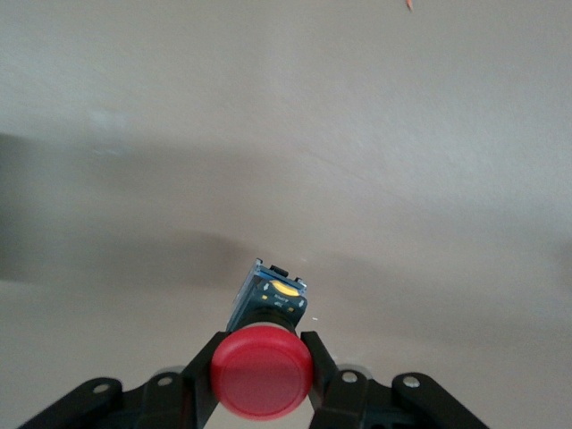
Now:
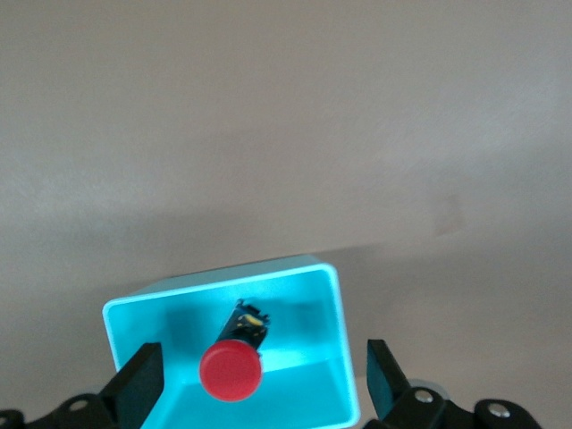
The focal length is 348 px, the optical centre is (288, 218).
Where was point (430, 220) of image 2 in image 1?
[81, 130]
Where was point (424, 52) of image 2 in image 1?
out of view
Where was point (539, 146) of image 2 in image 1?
[218, 86]
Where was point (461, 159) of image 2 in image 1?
[128, 73]
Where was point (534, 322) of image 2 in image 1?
[176, 273]
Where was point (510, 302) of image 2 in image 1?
[154, 245]
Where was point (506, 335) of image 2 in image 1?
[143, 278]
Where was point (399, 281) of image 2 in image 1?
[36, 186]
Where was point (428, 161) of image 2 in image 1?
[90, 63]
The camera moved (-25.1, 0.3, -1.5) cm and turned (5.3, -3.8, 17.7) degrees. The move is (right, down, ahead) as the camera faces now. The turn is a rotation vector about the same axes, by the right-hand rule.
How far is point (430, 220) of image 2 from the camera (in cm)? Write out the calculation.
Match in image 1: (81, 130)
Lens distortion: small
Corrected for the turn = (81, 130) rotated by (-5.3, 3.8, -17.7) degrees = (102, 226)
Parallax in x = 102 - 430 = -328 px
Pixels from centre = 102 - 288 = -186 px
Depth = (focal length × move right - pixels from centre × move ahead) / parallax = (348 × (-25.1) - (-186) × (-1.5)) / (-328) = (-8734.8 - 279) / (-328) = -9013.8 / (-328) = 27.5 cm
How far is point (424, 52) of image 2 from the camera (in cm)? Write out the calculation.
Match in image 1: out of view, so can't triangulate
Depth by eye ≈ 25.9 cm
